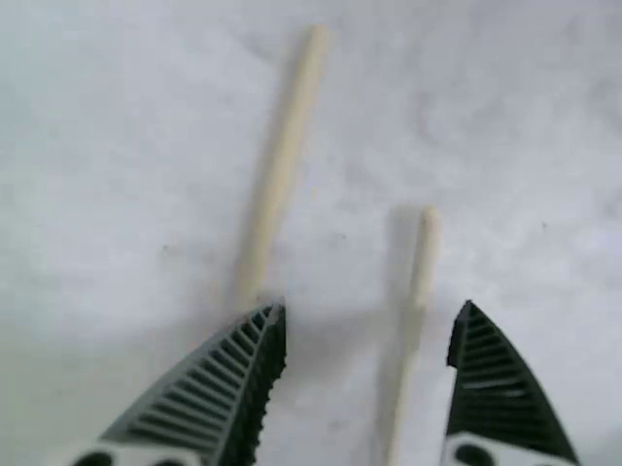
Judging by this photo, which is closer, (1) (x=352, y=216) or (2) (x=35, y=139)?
(2) (x=35, y=139)

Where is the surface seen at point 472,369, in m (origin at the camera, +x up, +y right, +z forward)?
(-0.030, 0.036, 0.097)

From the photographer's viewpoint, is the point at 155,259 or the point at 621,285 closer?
the point at 155,259

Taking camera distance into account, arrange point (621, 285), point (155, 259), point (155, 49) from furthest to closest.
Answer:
point (621, 285)
point (155, 259)
point (155, 49)

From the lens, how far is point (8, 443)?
126 millimetres

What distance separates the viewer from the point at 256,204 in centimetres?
10.8

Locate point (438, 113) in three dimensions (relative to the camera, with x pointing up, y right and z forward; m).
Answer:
(0.030, 0.031, 0.108)

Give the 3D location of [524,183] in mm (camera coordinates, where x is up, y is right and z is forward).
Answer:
(14, 59, 122)

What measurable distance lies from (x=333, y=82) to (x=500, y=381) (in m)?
0.074

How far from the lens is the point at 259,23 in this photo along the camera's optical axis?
91 millimetres

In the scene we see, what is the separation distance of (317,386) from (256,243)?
57mm

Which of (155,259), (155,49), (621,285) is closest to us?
(155,49)

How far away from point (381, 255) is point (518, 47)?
0.061 metres

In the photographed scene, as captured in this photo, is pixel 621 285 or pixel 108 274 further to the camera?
pixel 621 285

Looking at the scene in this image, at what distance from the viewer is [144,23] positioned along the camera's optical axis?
87mm

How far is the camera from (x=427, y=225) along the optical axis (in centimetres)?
12.1

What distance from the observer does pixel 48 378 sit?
0.119 meters

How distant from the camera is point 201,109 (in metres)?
0.096

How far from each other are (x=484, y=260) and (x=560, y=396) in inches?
3.11

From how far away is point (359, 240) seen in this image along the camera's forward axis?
0.119 meters

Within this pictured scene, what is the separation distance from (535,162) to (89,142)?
0.364ft

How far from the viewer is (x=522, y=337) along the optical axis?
150 mm

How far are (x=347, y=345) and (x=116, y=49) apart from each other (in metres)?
0.099
